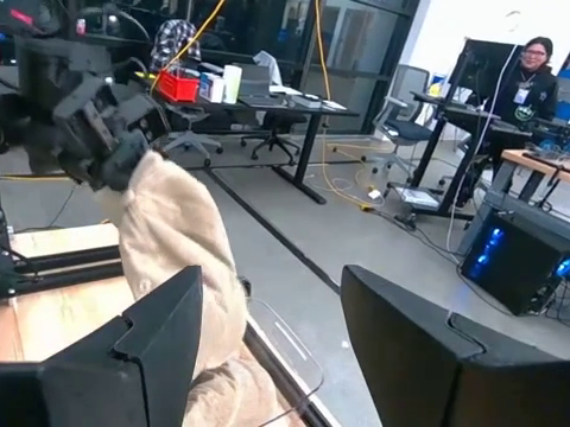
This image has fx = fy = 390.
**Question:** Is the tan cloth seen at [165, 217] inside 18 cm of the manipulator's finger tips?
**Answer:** No.

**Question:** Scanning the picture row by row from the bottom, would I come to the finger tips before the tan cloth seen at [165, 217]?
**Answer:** Yes.

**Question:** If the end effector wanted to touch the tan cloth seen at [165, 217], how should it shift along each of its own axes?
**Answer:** Left 8.1 cm, down 7.2 cm, forward 23.4 cm.

